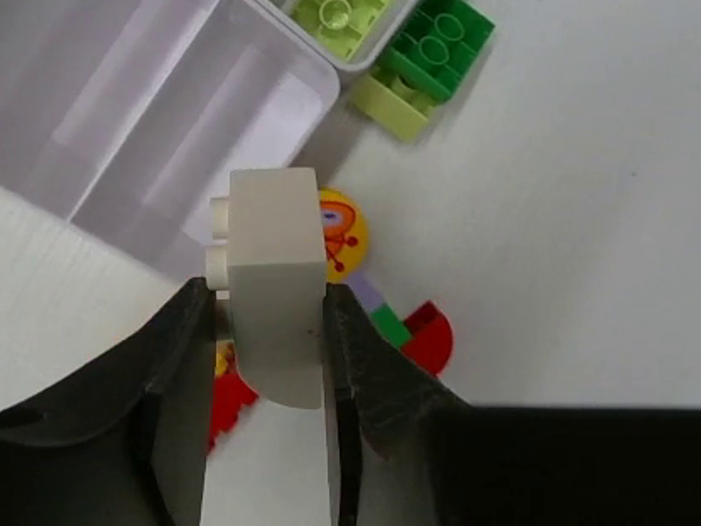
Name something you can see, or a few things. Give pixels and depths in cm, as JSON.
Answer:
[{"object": "white containers", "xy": [105, 66], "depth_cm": 28.4}, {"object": "white studded lego", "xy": [274, 256], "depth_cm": 13.0}, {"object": "dark green lego", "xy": [440, 38], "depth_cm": 26.5}]

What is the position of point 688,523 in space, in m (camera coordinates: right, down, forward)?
(0.016, 0.012, 0.033)

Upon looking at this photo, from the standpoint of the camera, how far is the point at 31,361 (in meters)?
0.306

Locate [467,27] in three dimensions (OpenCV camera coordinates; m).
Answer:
(0.047, -0.096, 0.270)

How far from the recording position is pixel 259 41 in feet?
0.842

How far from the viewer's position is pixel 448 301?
0.315 m

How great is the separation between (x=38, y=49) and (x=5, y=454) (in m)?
0.220

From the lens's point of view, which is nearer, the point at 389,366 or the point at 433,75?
the point at 389,366

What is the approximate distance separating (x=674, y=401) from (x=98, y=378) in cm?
30.9

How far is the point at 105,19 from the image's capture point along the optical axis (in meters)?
0.278

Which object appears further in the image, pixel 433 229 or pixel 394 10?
pixel 433 229

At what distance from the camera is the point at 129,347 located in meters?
0.102

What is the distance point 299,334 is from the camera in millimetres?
144

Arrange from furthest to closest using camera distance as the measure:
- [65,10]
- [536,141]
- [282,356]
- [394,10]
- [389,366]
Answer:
[536,141], [394,10], [65,10], [282,356], [389,366]

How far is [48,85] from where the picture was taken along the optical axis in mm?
273

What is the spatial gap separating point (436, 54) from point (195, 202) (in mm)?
122

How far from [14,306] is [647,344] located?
29.9 centimetres

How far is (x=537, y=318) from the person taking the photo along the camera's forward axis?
0.319m
